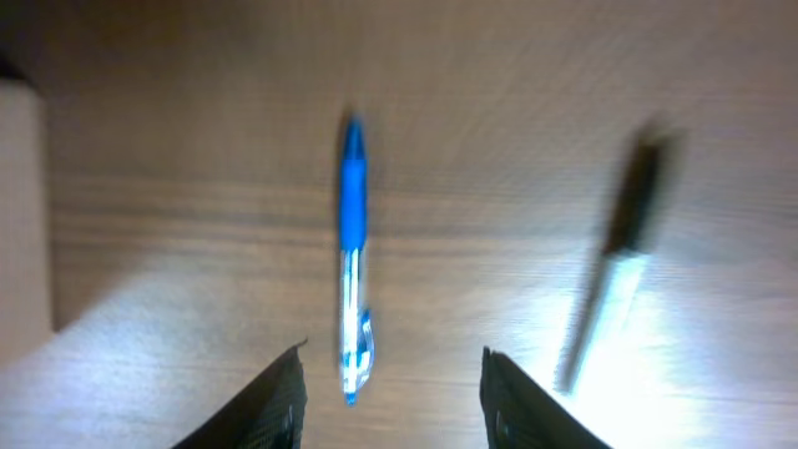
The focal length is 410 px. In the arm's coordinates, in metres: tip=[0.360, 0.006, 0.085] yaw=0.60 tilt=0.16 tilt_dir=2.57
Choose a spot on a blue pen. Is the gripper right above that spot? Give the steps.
Blue pen: pixel (353, 213)
Going straight down, the gripper lands at: (409, 242)
Error right in the picture ≈ -0.024 m
Error up in the picture ≈ 0.016 m
Picture right, in the arm's axes = (cos(yaw), sin(yaw)) = (cos(0.60), sin(0.60)) = (0.825, 0.565)
Picture up, in the arm's axes = (-sin(yaw), cos(yaw)) = (-0.565, 0.825)
Move = error right × picture right + error up × picture up = -0.024 × (0.825, 0.565) + 0.016 × (-0.565, 0.825) = (-0.029, 0.000) m
Target = tip + move = (0.360, 0.006) + (-0.029, 0.000) = (0.331, 0.006) m
Distance to move = √((-0.029)² + 0.000²) = 0.029 m
Lined up (within 0.02 m)? 0.029 ≥ 0.02, so no
